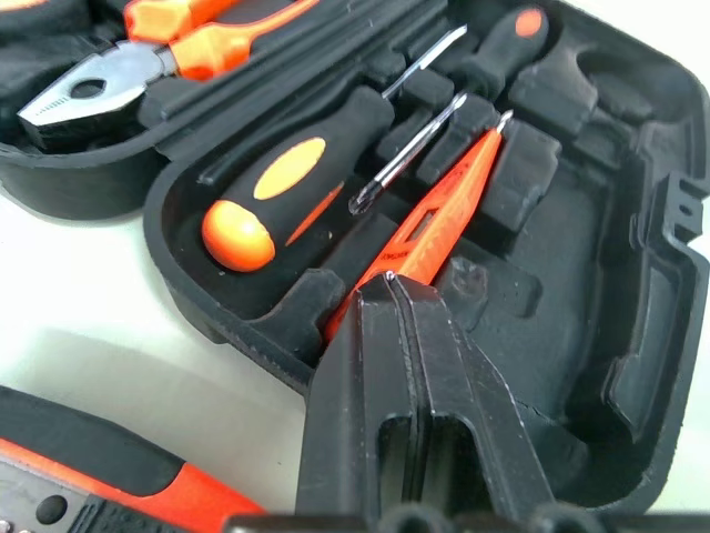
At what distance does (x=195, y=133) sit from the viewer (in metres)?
0.11

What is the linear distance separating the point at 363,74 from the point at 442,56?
0.136ft

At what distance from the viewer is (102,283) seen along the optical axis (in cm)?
10.9

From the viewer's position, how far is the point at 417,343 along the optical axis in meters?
0.07

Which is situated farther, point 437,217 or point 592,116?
point 592,116

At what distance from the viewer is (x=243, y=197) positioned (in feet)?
0.34

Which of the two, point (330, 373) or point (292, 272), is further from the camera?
point (292, 272)

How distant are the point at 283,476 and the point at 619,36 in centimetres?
21.8

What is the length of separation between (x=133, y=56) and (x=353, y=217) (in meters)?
0.08

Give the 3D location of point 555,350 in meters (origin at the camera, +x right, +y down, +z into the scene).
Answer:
(0.055, 0.023, 0.120)

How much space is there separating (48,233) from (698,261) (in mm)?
174

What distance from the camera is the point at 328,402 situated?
0.205ft

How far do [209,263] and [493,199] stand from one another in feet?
0.27

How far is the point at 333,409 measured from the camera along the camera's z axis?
6.1 centimetres

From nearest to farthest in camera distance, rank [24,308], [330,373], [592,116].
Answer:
[330,373], [24,308], [592,116]

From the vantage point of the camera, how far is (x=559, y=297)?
0.13m

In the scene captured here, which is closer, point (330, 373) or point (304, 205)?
point (330, 373)

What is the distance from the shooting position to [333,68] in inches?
5.49

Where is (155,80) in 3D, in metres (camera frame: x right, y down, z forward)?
(-0.056, -0.053, 0.123)

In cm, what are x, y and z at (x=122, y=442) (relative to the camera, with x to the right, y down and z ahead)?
(-4.3, 3.2, 7.9)

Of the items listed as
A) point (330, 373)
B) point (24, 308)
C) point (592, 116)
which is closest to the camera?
point (330, 373)

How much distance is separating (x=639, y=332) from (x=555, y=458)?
0.125 ft

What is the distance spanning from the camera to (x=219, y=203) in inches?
4.08
